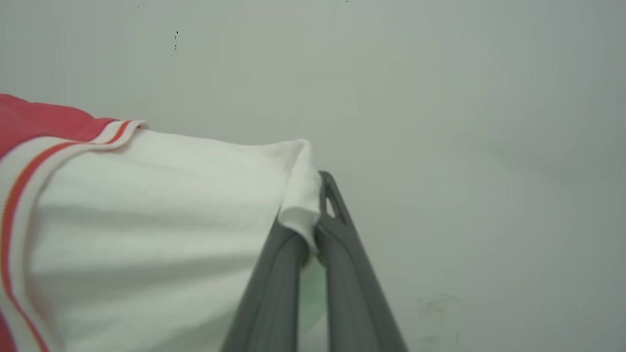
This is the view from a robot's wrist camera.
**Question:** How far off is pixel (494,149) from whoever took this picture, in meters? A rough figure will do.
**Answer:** Roughly 0.53 meters from the viewpoint.

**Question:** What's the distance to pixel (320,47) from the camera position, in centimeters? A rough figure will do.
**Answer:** About 51 centimeters.

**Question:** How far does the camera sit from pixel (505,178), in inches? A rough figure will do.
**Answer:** It's 21 inches away.

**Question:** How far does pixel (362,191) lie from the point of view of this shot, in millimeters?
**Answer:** Approximately 574 millimeters.

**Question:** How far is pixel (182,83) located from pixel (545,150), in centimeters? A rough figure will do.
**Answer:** 69 centimeters or so.

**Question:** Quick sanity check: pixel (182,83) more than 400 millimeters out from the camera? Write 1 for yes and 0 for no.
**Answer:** 1

